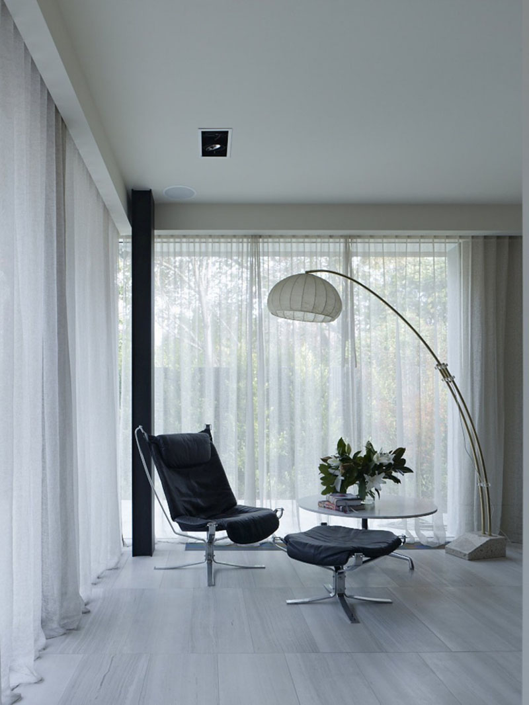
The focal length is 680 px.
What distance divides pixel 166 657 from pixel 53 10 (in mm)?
2781

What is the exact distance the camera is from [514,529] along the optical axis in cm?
570

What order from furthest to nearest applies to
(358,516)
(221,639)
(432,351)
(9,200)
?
(432,351), (358,516), (221,639), (9,200)

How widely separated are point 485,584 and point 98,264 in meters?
3.25

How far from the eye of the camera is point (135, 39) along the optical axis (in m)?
2.97

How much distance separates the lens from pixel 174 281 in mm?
5750

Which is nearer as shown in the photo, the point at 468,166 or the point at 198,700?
the point at 198,700

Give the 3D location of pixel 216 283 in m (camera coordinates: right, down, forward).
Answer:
(-0.41, -0.59, 5.79)

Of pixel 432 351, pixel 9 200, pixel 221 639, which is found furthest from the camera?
pixel 432 351

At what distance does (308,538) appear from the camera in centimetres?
402

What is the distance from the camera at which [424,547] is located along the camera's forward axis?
18.0 ft

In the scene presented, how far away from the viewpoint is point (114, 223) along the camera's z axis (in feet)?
17.1

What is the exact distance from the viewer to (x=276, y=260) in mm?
5848

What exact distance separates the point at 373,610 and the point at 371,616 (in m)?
0.11

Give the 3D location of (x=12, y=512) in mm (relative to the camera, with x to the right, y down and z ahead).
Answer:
(-969, 615, 2607)

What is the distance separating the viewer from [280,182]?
5.07 metres

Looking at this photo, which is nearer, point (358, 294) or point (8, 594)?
point (8, 594)

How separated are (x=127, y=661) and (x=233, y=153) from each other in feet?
10.00

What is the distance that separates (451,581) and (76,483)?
2.52 meters

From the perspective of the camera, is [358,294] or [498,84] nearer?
[498,84]

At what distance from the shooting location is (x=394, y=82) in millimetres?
3412

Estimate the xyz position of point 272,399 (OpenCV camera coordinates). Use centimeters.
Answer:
(6, 40, 575)

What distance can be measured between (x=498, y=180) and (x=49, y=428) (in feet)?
12.0
